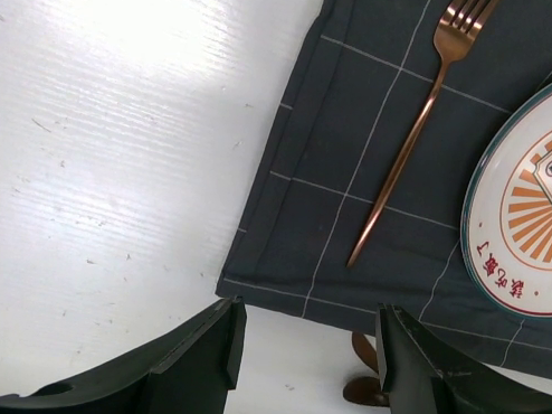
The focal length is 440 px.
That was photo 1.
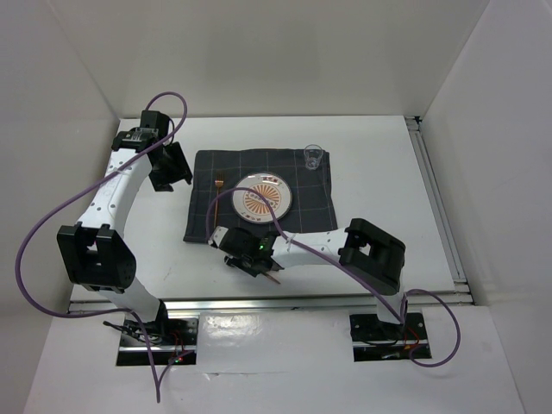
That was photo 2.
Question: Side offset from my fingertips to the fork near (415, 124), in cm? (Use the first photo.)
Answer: right 6.4 cm

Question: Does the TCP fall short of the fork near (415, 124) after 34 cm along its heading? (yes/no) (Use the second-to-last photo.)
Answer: no

